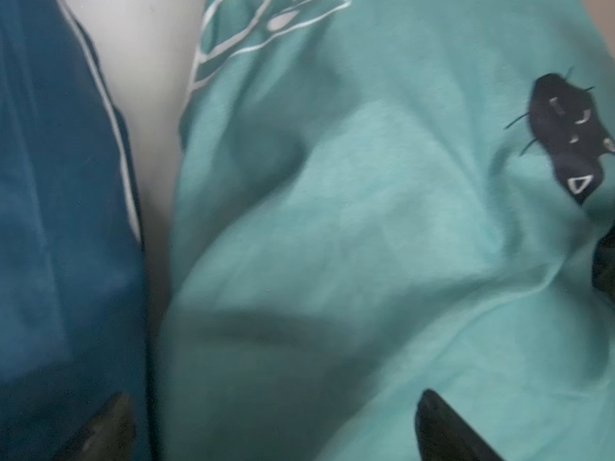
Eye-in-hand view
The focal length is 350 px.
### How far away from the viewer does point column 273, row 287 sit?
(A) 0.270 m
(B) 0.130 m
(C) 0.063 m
B

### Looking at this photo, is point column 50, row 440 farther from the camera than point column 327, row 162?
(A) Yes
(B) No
B

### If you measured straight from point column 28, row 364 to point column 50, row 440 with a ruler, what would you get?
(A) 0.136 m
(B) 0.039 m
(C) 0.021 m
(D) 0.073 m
C

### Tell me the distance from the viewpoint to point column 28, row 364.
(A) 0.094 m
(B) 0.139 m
A

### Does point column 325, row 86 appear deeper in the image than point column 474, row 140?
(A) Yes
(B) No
B

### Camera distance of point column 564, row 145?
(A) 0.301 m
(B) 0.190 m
B

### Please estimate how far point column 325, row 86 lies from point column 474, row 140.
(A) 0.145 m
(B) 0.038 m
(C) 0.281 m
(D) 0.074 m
D

